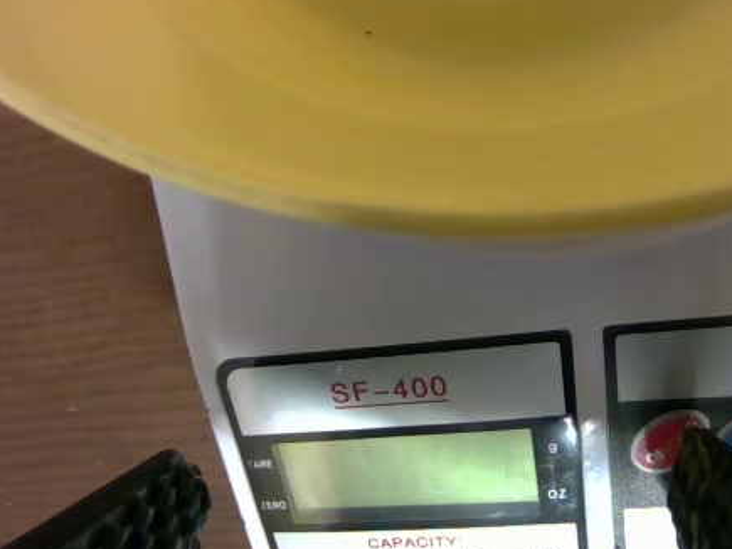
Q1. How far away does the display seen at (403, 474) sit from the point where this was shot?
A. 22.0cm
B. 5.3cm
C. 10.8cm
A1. C

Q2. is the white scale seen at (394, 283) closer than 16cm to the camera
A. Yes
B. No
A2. A

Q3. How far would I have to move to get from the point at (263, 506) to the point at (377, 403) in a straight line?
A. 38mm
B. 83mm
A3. A

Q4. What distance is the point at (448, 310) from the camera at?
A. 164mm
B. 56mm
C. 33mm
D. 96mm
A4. D

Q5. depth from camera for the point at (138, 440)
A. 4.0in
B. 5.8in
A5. B

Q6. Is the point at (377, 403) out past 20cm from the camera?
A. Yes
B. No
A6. B

